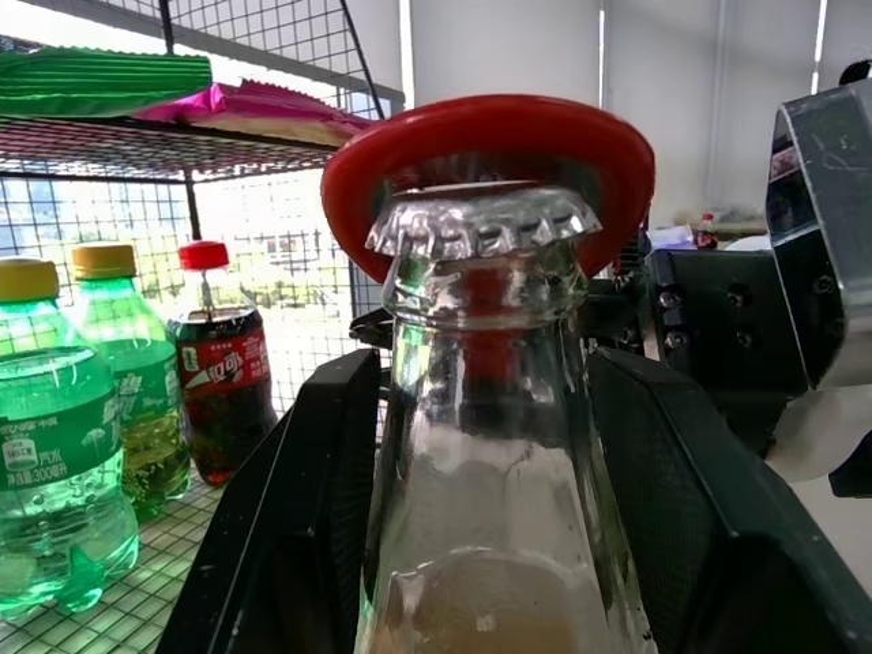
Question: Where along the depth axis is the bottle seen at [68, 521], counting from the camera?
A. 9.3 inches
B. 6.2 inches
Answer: A

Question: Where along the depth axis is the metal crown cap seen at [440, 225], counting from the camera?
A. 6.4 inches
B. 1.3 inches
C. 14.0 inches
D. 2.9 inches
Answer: D

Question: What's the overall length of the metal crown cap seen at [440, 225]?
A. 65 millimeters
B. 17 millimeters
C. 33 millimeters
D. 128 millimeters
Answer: C

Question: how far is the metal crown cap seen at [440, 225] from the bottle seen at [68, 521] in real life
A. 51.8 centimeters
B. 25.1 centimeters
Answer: B

